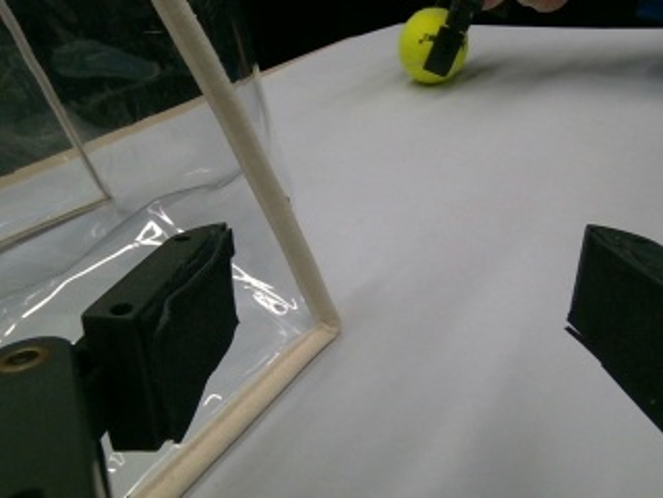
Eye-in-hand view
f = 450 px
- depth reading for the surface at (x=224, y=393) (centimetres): 18.7
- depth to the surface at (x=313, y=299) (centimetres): 19.4
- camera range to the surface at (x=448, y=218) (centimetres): 25.7
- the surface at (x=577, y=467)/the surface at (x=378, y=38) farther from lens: surface at (x=378, y=38)
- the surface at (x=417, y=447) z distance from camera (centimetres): 15.3
